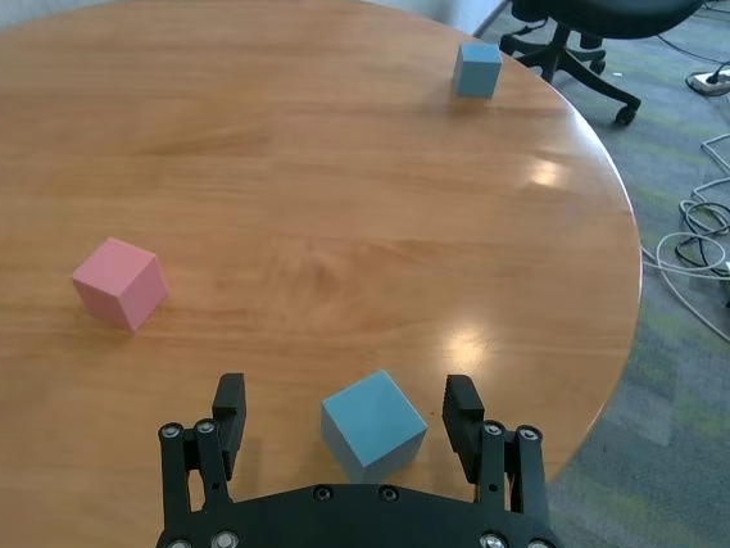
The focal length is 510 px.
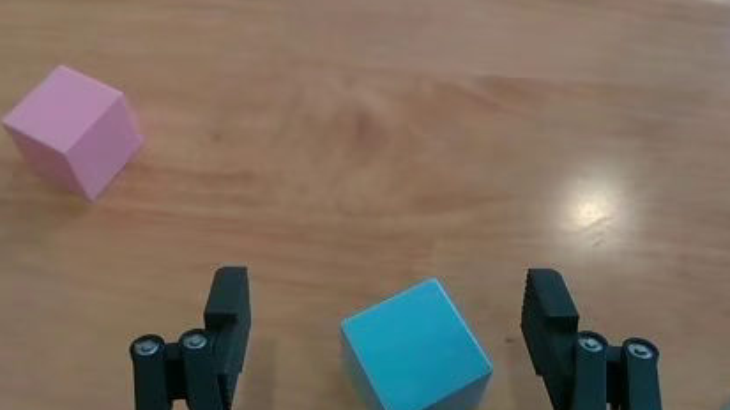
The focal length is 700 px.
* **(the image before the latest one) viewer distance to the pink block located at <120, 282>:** 238 millimetres.
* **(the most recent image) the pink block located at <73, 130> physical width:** 43 millimetres.
